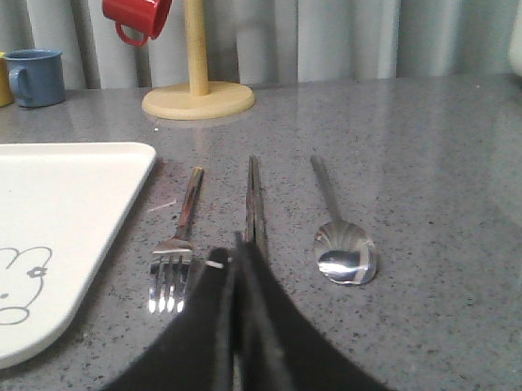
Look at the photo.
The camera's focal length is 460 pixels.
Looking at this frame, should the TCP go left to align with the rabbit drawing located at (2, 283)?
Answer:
Yep
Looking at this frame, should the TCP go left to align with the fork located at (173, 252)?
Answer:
Yep
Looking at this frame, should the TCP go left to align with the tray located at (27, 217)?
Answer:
Yep
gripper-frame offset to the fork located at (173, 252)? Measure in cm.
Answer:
Left by 3.7cm, down by 8.4cm and forward by 14.5cm
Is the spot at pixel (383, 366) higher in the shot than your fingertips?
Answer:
Nope
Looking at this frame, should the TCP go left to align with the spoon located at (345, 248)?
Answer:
Nope
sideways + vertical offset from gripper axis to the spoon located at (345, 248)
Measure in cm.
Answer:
Right by 6.8cm and down by 8.4cm
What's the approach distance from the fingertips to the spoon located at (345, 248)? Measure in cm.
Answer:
About 15.1cm
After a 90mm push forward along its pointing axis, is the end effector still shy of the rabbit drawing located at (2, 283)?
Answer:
Yep
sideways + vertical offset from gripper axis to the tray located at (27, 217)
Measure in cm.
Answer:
Left by 15.4cm and down by 9.4cm
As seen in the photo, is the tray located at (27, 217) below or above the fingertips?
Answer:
Above
